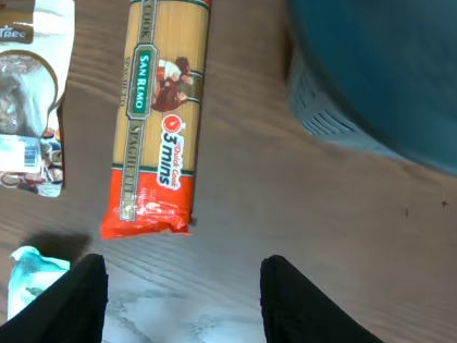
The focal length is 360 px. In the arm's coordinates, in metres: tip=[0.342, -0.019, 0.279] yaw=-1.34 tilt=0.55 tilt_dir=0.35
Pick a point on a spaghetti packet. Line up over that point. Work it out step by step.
Spaghetti packet: at (152, 173)
Spot straight below the gripper: (201, 205)
Offset right in the image ≈ -0.048 m
Offset up in the image ≈ 0.033 m
Image right, in the arm's axes = (cos(yaw), sin(yaw)) = (cos(-1.34), sin(-1.34)) = (0.229, -0.973)
Image up, in the arm's axes = (-sin(yaw), cos(yaw)) = (0.973, 0.229)
Move = offset right × image right + offset up × image up = -0.048 × (0.229, -0.973) + 0.033 × (0.973, 0.229) = (0.021, 0.054) m
New position = tip + move = (0.342, -0.019) + (0.021, 0.054) = (0.363, 0.035) m
Length of the move = √(0.021² + 0.054²) = 0.058 m
Lined up already (within 0.02 m)? 0.058 ≥ 0.02, so no
